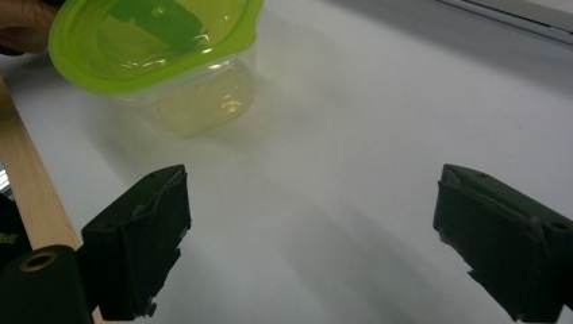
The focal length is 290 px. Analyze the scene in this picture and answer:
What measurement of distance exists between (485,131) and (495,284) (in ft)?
0.35

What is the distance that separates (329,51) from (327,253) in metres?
0.14

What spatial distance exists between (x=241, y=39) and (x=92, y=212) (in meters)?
0.13

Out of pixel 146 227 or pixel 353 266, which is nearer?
pixel 146 227

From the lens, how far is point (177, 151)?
175 mm

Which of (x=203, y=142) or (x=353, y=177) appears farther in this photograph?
(x=203, y=142)

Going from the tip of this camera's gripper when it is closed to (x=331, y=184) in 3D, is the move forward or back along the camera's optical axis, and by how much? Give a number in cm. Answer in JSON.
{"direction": "forward", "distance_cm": 3.8}

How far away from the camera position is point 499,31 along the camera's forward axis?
7.31 inches

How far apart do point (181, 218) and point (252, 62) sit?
5.82 inches

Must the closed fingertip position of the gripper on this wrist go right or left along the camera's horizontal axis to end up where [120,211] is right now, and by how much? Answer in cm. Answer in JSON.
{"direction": "left", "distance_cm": 4.6}

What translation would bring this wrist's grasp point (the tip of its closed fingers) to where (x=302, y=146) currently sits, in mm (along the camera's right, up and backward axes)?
(0, 15, -52)

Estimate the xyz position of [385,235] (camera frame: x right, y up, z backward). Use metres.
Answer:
(0.045, -0.034, -0.134)

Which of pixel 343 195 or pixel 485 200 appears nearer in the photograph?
pixel 485 200

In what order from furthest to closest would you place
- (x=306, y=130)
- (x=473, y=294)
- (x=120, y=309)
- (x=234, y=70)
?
(x=234, y=70), (x=306, y=130), (x=473, y=294), (x=120, y=309)

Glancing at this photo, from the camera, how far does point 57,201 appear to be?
0.17 metres

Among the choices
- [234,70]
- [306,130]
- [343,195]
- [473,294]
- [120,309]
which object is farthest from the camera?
[234,70]

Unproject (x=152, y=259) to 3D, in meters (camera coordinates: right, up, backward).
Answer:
(-0.032, -0.023, -0.069)

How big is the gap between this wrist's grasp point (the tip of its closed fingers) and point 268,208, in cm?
4.4

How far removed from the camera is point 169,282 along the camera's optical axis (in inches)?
5.40

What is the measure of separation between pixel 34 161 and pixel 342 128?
20.0cm

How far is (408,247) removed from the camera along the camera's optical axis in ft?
0.42

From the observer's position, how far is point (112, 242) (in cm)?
6.0

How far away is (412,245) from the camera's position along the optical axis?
0.13 metres

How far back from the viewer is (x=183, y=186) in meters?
0.09

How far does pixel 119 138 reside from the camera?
188 mm

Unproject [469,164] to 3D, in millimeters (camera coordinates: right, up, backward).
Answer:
(91, -1, -145)

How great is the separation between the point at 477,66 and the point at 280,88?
0.393 feet
